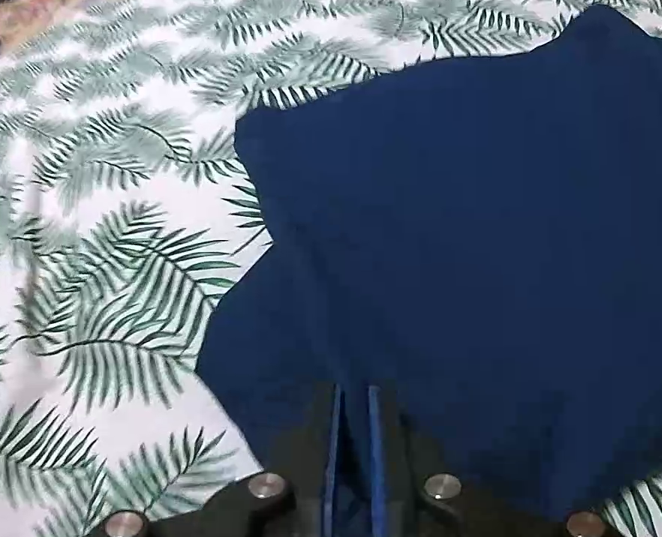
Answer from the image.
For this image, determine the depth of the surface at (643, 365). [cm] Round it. Around 16 cm.
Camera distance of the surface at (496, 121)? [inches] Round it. I'd say 10 in.
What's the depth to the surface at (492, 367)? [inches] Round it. Roughly 7 in.
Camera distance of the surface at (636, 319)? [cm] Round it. The depth is 17 cm.
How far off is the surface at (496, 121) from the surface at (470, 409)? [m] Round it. I get 0.17 m.
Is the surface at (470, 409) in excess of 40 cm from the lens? no
